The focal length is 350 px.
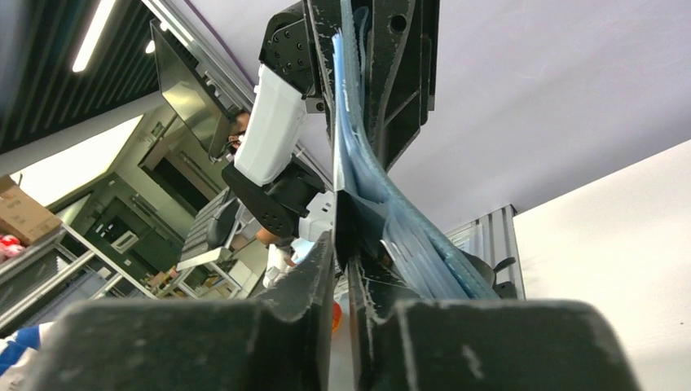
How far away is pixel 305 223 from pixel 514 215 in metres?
0.454

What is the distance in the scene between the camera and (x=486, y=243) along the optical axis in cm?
66.7

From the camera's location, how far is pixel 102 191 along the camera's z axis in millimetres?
4608

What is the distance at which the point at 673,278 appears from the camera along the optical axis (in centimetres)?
39.3

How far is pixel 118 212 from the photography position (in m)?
4.650

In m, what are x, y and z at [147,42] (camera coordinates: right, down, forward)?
(-2.061, -1.614, 3.661)

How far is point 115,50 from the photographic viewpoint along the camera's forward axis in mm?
3400

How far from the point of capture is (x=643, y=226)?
46.8cm

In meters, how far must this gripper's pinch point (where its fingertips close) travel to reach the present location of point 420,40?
0.110

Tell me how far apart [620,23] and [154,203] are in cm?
531.8

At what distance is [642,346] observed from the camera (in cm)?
36.5

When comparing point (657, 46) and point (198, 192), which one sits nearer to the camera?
point (657, 46)

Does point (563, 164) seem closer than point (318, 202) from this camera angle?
No

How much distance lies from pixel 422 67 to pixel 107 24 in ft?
12.700

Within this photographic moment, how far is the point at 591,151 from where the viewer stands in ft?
2.005

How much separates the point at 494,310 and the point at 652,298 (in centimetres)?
50.1

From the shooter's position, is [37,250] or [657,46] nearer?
[657,46]

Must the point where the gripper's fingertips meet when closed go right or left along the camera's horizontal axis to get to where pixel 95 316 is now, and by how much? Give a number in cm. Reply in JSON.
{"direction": "left", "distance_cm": 2.2}

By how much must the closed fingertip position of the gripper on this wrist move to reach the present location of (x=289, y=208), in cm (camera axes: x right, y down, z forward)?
(-6.9, -0.2, 31.0)

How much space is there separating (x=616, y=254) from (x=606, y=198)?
0.399 ft

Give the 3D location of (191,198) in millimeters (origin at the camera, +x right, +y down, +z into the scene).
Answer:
(-2217, 24, 5102)

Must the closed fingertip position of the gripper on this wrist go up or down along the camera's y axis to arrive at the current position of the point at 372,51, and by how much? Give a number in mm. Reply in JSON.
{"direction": "up", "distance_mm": 82}

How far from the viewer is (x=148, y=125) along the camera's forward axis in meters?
4.782

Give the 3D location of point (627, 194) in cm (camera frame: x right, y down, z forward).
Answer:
(42.6, -0.4, 52.3)

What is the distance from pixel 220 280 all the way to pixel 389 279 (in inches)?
209.09

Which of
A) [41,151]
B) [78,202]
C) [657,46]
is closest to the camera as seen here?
[657,46]

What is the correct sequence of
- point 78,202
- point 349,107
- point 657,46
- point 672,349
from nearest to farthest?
point 349,107 → point 672,349 → point 657,46 → point 78,202
